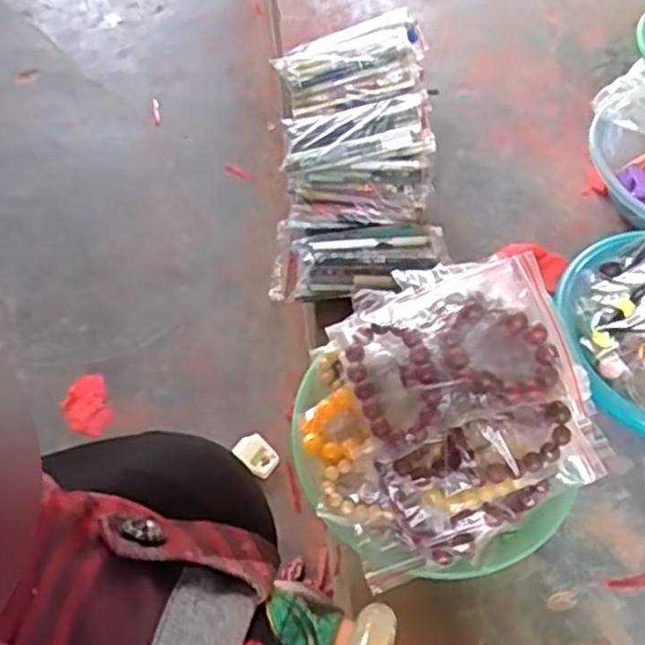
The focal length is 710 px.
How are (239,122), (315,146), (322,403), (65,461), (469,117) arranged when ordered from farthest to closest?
(239,122), (469,117), (315,146), (322,403), (65,461)

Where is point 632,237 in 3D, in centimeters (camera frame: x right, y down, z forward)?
(30.2, -8.3, 67.6)

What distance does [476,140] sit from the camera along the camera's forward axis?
87.5 centimetres

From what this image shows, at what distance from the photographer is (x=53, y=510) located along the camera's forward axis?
282 millimetres

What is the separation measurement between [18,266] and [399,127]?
588mm

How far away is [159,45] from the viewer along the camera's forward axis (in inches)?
50.12

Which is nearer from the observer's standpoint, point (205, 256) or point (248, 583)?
point (248, 583)

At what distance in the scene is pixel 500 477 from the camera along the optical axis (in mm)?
497

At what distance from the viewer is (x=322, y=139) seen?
756 millimetres

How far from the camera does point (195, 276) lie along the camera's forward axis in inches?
39.62

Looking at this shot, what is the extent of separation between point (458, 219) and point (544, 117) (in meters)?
0.213

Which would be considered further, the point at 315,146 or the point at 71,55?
the point at 71,55

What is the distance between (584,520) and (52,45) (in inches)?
46.10

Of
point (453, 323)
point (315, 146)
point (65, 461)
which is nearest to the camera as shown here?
point (65, 461)

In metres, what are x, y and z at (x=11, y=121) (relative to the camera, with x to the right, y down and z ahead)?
(-0.501, -0.325, 1.166)

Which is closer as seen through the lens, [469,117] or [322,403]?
[322,403]

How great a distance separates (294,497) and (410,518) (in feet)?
1.060

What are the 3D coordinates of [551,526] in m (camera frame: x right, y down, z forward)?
(0.177, 0.157, 0.547)

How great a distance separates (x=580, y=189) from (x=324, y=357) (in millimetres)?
411

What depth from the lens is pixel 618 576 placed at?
0.593m

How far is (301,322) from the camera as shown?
0.951 metres

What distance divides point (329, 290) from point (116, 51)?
30.80 inches

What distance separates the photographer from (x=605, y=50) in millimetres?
978
